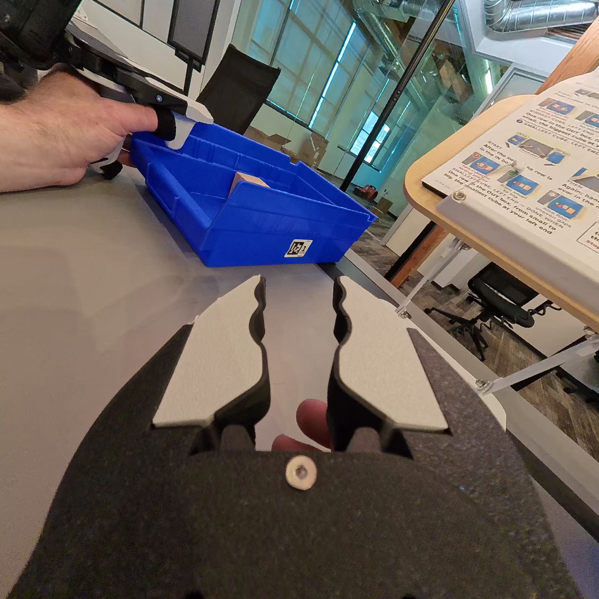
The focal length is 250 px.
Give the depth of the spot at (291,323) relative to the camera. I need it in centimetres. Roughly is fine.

27 cm.

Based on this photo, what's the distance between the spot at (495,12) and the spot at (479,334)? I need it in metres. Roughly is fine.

3.06 m.

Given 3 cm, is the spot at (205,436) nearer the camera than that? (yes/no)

No.

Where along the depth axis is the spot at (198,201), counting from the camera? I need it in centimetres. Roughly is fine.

38 cm.

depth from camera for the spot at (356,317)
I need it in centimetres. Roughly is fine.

10 cm.

